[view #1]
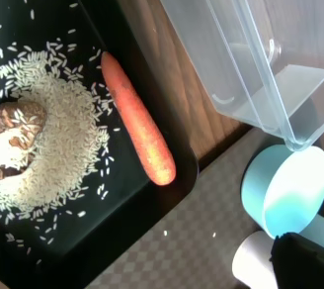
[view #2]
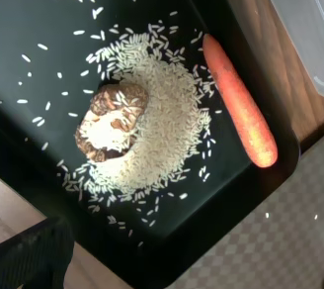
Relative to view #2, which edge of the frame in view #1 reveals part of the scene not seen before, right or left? right
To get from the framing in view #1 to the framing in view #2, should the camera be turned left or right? left
